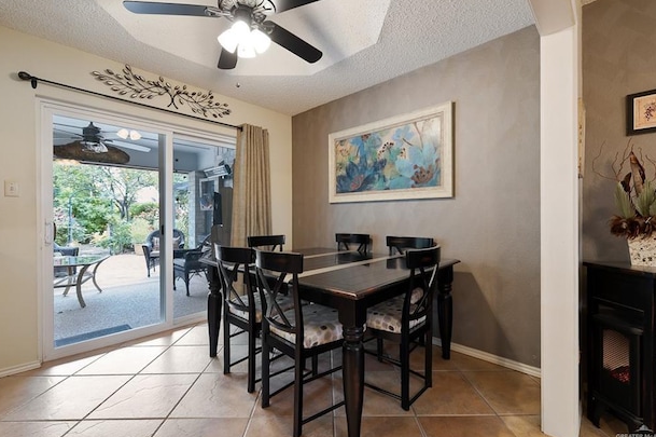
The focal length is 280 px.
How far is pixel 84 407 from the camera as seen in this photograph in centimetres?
173

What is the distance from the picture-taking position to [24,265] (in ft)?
7.31

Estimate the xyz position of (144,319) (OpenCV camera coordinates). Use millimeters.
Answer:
(-1976, 1099, 3066)

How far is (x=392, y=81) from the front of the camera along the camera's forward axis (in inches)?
113

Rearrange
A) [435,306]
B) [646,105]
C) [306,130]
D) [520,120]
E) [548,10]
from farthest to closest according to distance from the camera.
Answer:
[306,130]
[435,306]
[520,120]
[646,105]
[548,10]

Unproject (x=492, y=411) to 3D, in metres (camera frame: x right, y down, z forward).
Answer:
(0.98, 1.14, 1.63)

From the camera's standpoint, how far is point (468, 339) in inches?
93.0

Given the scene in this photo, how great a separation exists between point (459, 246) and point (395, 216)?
0.68m

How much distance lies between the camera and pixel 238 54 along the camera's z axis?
1.99 meters

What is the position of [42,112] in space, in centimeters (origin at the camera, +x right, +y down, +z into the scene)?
(-230, -85, 232)

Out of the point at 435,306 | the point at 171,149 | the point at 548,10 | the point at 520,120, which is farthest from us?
the point at 171,149

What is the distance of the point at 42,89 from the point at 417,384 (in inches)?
143

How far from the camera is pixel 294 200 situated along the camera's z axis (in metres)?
4.04

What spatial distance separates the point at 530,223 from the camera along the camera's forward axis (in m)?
2.04

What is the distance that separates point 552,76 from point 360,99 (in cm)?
203

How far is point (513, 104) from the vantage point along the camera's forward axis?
2.13 m

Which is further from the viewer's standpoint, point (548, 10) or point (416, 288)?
point (416, 288)

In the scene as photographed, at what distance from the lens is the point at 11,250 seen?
2.17 m

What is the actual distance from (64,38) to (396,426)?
3659mm

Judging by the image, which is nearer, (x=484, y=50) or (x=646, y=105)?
(x=646, y=105)

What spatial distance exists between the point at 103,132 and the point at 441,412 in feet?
12.0

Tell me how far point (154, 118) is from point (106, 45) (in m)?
0.65

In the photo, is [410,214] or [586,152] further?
[410,214]
